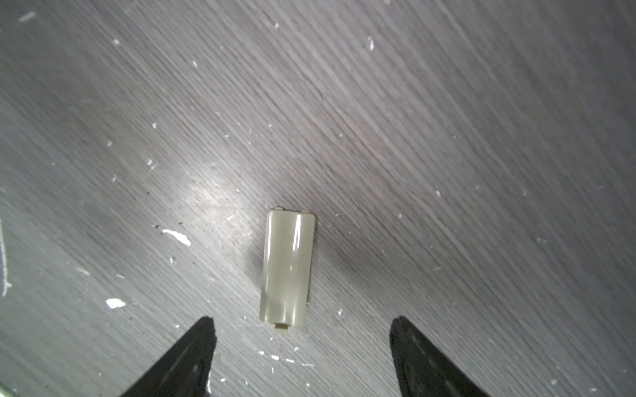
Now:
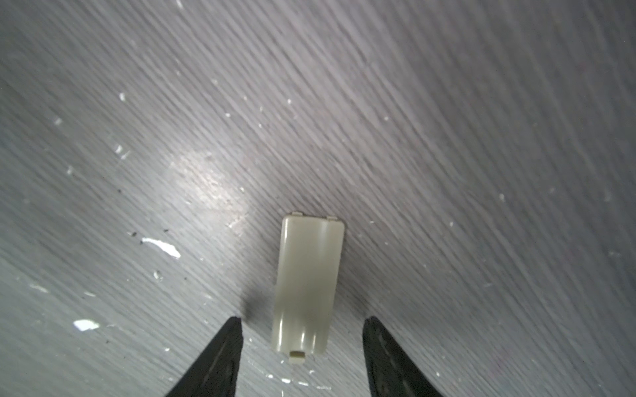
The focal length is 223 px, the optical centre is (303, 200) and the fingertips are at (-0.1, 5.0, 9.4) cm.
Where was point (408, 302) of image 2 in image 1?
[373, 284]
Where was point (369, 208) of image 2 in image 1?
[334, 204]
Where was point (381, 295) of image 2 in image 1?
[349, 277]
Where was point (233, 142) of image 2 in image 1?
[230, 155]
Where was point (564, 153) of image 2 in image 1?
[481, 157]
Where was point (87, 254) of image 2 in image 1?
[121, 242]
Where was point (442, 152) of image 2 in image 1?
[385, 159]
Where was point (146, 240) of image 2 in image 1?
[166, 231]
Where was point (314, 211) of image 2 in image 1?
[292, 206]
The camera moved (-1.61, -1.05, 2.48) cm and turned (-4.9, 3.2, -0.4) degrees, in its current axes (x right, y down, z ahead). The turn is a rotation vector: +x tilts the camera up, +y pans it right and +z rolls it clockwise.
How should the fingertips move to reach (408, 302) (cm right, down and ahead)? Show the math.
In image 1: (373, 284)
Lens distortion: small
Corrected for the turn = (373, 284) rotated by (4.9, -3.2, 0.4) degrees = (357, 262)
Disparity in x = 357 − 408 = -51 px
Pixels from centre = 357 − 303 = 54 px
Depth = (focal length × move right − pixels from centre × move ahead) / disparity = (223 × (-1.61) − 54 × 2.48) / (-51) = (-359.03 − 133.92) / (-51) = -492.95 / (-51) = 9.7 cm
Right of the camera ≈ 4.6 cm
Down from the camera ≈ 4.1 cm
From the fingertips = (right, down, depth) − fingertips = (4.6, 4.1, 9.7) − (-0.1, 5.0, 9.4) = (4.7, -0.9, 0.3) cm
Is that point where the fingertips would close? maybe
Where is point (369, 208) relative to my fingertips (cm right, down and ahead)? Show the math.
In image 1: (334, 204)
Lens distortion: small
Corrected for the turn = (334, 204) rotated by (4.9, -3.2, 0.4) degrees = (321, 185)
Disparity in x = 321 − 369 = -48 px
Pixels from centre = 321 − 303 = 18 px
Depth = (focal length × move right − pixels from centre × move ahead) / disparity = (223 × (-1.61) − 18 × 2.48) / (-48) = (-359.03 − 44.64) / (-48) = -403.67 / (-48) = 8.4 cm
Right of the camera = (x − centre x) × depth / focal length = (369 − 303) × 8.4 / 223 = 2.5 cm
Down from the camera = (y − centre y) × depth / focal length = (208 − 200) × 8.4 / 223 = 0.3 cm
From the fingertips = (right, down, depth) − fingertips = (2.5, 0.3, 8.4) − (-0.1, 5.0, 9.4) = (2.6, -4.7, -1.0) cm
Is that point where the fingertips would close? no
